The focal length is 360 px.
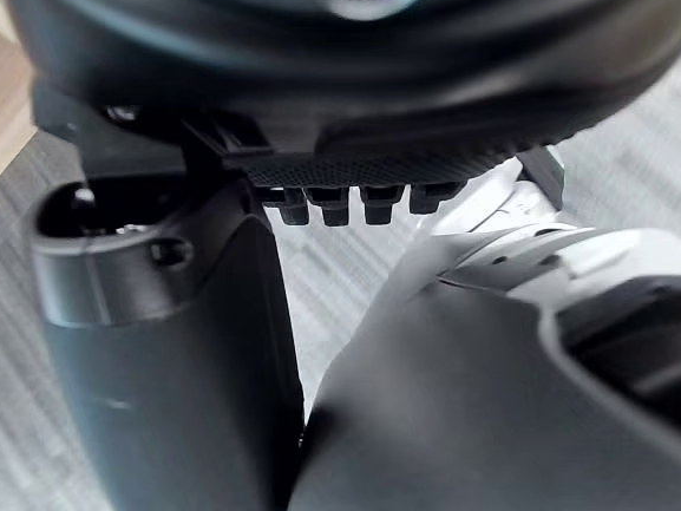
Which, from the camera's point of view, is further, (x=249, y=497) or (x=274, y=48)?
(x=249, y=497)

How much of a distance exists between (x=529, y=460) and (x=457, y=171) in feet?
0.173

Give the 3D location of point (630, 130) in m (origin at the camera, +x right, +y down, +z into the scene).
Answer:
(0.386, -0.166, 0.481)

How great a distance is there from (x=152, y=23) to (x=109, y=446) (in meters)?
0.058

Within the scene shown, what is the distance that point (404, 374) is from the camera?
7.5 cm

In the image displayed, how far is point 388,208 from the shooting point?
0.406 feet

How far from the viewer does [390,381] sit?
2.96 inches

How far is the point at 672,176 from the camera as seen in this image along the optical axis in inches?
18.33

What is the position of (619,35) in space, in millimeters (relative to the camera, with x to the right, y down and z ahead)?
(34, -27, 44)

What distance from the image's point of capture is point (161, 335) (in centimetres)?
4.7

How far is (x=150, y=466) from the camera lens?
0.182ft

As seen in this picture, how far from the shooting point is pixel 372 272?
22.22 inches

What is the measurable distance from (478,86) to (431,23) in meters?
0.010

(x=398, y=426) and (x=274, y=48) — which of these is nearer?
(x=274, y=48)

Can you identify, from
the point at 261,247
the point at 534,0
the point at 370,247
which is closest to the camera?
the point at 534,0

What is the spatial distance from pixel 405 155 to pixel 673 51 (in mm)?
39

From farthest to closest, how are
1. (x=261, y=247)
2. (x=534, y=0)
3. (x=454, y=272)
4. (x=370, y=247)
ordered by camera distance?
(x=370, y=247)
(x=454, y=272)
(x=261, y=247)
(x=534, y=0)

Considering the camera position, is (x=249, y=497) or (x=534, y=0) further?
(x=249, y=497)

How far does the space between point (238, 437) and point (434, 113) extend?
0.058 meters

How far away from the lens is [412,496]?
0.199 feet

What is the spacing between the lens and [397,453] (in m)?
0.061

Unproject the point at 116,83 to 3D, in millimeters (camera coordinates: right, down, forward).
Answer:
(-28, -21, 45)
